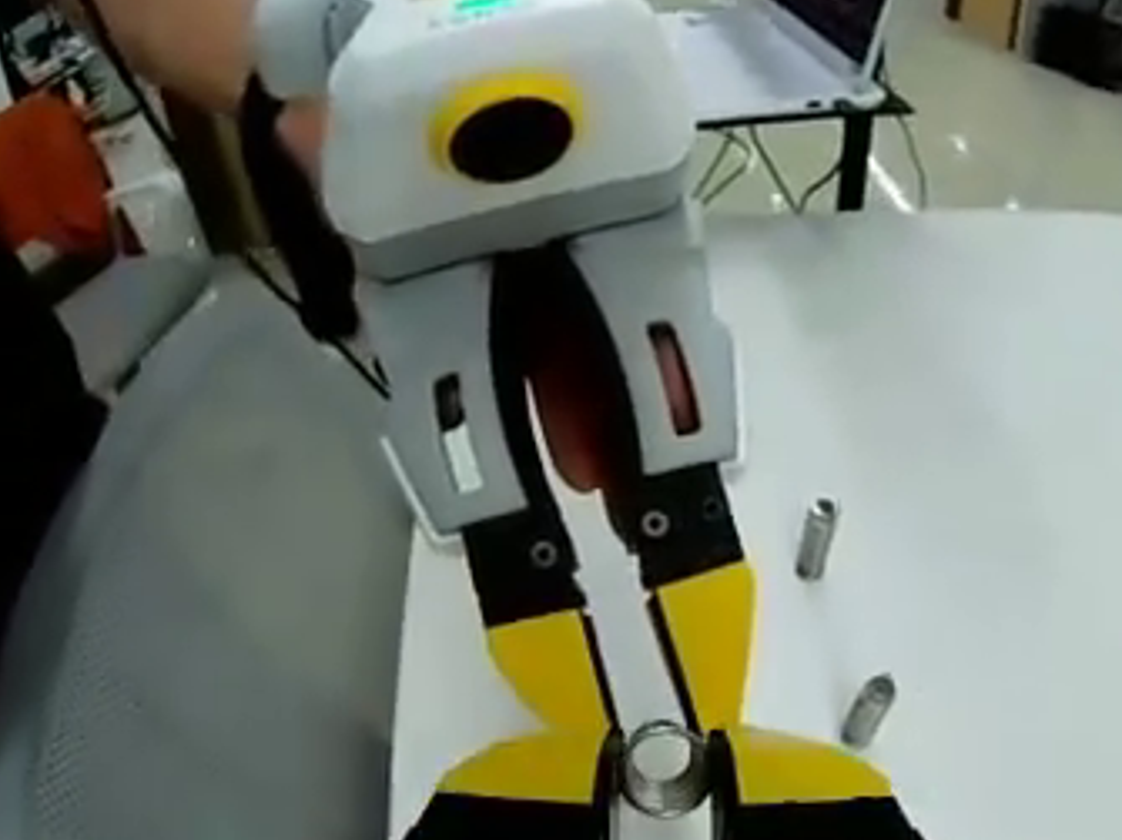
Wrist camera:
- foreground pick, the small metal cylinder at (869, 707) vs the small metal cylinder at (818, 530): The small metal cylinder at (869, 707).
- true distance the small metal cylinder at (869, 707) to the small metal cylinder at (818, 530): 10 cm.
